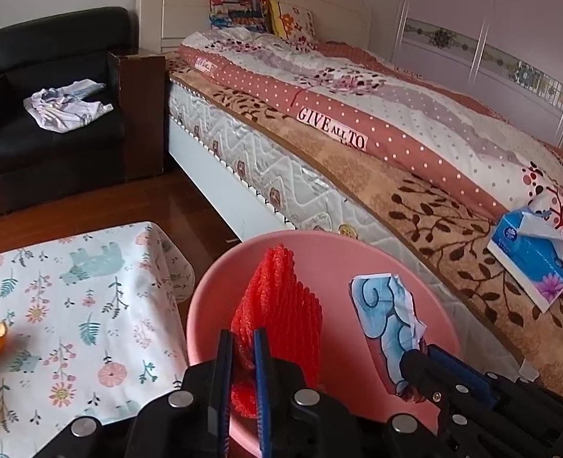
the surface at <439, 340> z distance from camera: 25 cm
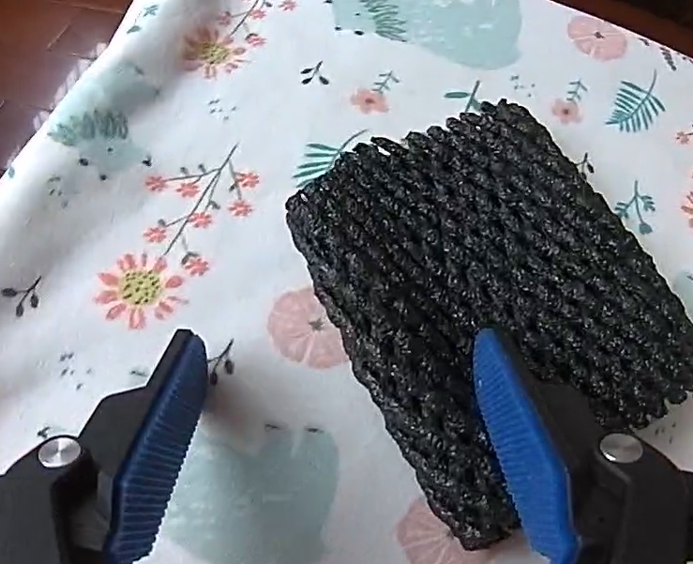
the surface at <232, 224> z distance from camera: 15 cm
